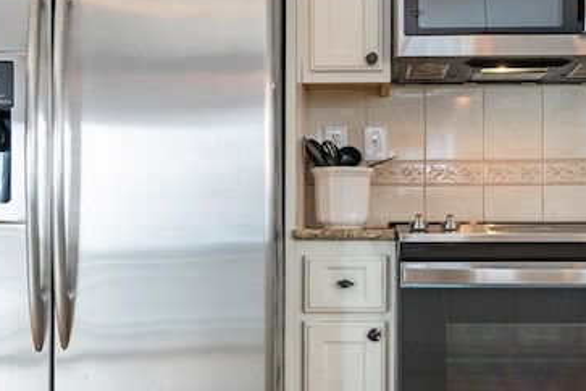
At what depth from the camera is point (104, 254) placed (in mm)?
1628

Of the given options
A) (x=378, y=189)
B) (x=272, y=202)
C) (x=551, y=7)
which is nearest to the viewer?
(x=272, y=202)

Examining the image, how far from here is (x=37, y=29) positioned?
5.30 ft

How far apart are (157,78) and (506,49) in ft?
3.25

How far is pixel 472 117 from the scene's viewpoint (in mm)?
2399

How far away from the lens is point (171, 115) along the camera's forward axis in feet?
5.31

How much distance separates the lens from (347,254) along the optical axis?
189 centimetres

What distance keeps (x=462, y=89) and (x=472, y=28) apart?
1.40 feet

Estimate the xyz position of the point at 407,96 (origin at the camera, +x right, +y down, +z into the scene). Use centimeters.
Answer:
(39, -34, 241)

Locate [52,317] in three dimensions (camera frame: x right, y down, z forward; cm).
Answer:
(-54, 27, 164)

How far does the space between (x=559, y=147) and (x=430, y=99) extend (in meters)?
0.47

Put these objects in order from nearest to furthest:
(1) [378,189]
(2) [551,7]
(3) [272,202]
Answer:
(3) [272,202], (2) [551,7], (1) [378,189]

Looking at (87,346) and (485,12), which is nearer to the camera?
(87,346)

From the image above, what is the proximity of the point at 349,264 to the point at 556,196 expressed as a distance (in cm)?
90

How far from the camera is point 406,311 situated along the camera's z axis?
178 cm

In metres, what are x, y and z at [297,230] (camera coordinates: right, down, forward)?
(0.01, 0.09, 1.89)

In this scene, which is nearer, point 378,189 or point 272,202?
point 272,202

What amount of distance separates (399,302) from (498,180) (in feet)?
2.60

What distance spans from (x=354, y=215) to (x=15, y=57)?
993mm

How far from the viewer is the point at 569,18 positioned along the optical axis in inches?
76.9

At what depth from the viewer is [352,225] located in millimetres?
2098

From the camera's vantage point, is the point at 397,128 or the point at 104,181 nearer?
the point at 104,181

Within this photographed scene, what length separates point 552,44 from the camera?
1966 millimetres
